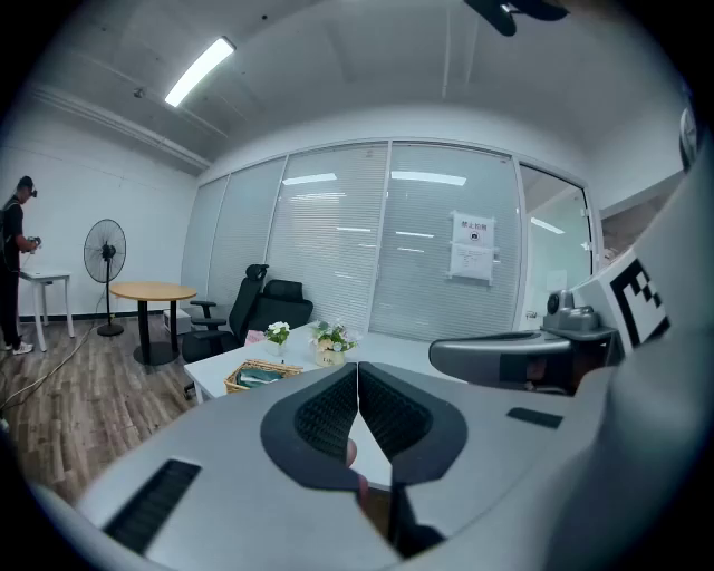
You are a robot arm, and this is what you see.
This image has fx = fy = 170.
the wicker box seen at (262, 375) depth estimate (metres): 0.41
the spot at (282, 149) → the wicker box seen at (262, 375) length (metres): 2.29
measured depth of the spot at (485, 257) (metres): 1.04
less depth (the spot at (296, 244) vs the spot at (382, 340)): spot at (382, 340)
direct distance the spot at (382, 340)–the spot at (396, 305) (metres): 0.29
distance between the spot at (296, 244) and the spot at (485, 257) (metres): 1.56
